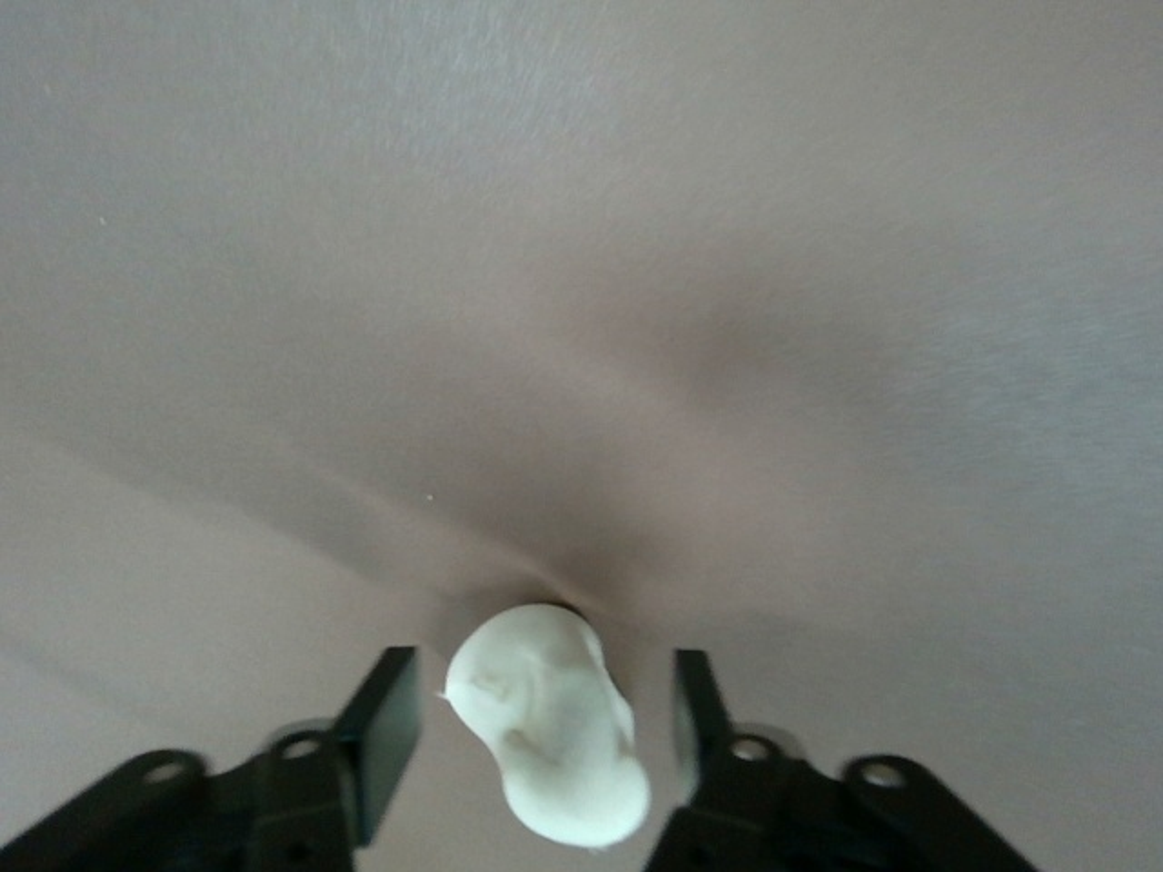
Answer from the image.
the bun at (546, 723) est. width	34 mm.
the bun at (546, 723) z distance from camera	171 mm.
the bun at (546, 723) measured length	61 mm.
